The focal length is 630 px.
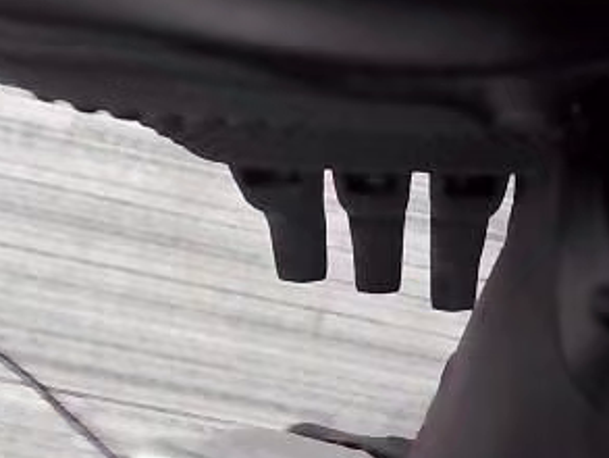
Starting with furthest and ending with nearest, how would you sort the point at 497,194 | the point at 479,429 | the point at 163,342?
the point at 163,342 > the point at 497,194 > the point at 479,429

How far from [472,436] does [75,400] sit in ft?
2.171

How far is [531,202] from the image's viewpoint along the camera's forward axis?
6.9 centimetres

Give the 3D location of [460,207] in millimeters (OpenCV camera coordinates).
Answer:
(28, -4, 112)

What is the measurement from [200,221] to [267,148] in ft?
2.121

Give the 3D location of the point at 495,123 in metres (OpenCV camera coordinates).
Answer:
(0.019, -0.011, 0.063)

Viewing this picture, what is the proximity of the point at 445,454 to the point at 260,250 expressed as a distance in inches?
24.02

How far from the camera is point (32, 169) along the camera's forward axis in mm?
756

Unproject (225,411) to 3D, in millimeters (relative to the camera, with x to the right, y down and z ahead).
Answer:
(-78, 185, 647)

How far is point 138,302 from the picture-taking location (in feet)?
2.281

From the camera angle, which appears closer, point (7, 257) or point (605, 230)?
point (605, 230)

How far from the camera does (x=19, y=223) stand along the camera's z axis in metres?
0.739

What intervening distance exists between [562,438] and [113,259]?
69.0cm

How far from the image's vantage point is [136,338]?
2.243 feet

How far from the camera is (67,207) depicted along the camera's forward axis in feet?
2.424

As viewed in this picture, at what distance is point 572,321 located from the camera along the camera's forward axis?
0.056 m

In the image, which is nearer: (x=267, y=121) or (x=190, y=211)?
(x=267, y=121)

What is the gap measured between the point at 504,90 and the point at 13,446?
71.9 centimetres

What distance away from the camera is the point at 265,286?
680 millimetres

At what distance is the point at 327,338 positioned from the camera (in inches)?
25.61

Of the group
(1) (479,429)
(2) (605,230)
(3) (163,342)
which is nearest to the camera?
(2) (605,230)

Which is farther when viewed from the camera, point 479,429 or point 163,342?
point 163,342
